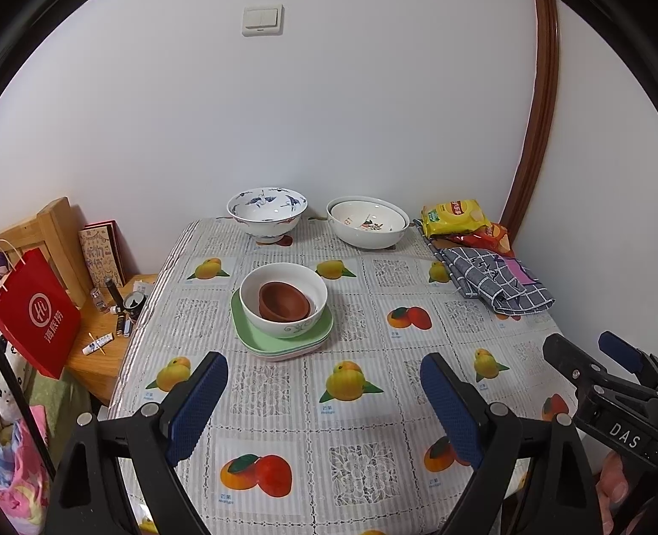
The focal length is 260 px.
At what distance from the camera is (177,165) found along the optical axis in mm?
549

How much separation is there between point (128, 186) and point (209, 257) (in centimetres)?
37.3

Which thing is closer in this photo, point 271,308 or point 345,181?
point 271,308

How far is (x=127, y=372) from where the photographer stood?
279 millimetres

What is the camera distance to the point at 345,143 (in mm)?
588

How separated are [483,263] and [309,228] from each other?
1.392ft

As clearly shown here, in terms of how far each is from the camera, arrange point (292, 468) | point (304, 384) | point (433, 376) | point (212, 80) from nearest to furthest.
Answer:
point (433, 376), point (292, 468), point (304, 384), point (212, 80)

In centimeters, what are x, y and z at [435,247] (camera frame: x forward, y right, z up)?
(61.2, 26.5, 5.3)

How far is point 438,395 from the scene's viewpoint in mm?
92

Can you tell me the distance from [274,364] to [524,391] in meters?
0.41

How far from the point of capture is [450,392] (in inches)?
3.29

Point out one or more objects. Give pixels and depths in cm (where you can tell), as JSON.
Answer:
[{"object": "white bowl", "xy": [286, 325], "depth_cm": 30.9}, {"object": "folded checked cloth", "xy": [494, 278]}, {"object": "red paper bag", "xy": [35, 316]}, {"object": "blue-and-white crane bowl", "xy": [267, 214], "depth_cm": 62.2}]

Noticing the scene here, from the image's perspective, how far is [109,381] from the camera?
0.40 metres

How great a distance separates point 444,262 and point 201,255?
1.758ft

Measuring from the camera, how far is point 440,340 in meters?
0.40

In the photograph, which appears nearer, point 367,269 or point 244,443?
point 244,443

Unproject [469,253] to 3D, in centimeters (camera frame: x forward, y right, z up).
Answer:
(54.3, 32.5, 3.6)

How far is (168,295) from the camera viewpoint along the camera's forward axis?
0.41 metres
